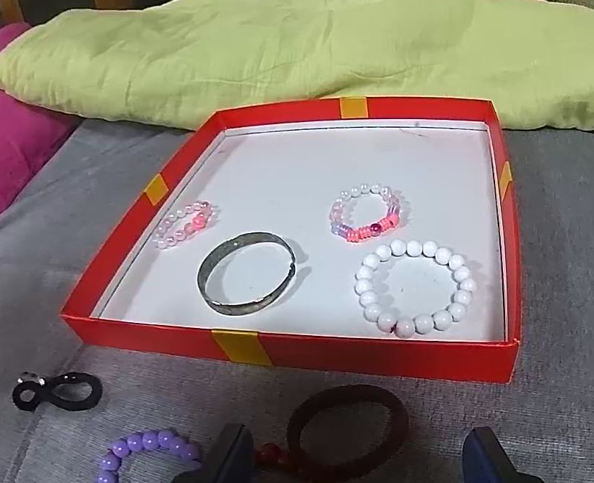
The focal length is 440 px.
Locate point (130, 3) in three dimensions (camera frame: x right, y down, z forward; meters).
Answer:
(-0.396, -0.565, 0.871)

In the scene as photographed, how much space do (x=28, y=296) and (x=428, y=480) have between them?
341 millimetres

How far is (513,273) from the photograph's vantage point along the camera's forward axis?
0.197 m

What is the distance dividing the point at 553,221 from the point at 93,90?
0.486m

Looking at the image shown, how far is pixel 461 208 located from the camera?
277mm

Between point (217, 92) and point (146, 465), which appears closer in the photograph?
point (146, 465)

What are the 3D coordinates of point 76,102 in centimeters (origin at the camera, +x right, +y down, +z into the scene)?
(-27.4, -17.9, 48.0)

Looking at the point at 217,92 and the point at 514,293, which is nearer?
the point at 514,293

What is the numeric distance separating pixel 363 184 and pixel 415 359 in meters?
0.164

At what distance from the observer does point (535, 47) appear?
0.359m

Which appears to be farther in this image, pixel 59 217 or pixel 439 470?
pixel 59 217

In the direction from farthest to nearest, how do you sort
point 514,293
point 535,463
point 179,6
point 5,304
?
point 179,6 → point 5,304 → point 514,293 → point 535,463

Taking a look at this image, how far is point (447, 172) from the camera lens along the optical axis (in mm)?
313

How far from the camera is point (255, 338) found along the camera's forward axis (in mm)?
200

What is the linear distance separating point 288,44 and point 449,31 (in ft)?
0.548

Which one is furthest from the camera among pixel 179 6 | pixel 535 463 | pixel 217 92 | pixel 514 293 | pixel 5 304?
pixel 179 6

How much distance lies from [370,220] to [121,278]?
7.15 inches

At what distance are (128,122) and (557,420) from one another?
22.40 inches

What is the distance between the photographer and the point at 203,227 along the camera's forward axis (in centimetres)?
32.5

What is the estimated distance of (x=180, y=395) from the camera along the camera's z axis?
0.713 ft

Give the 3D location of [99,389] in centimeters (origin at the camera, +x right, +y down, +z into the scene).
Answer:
(-11.9, 8.1, 23.1)

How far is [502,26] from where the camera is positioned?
0.389 m

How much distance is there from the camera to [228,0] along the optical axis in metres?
0.646
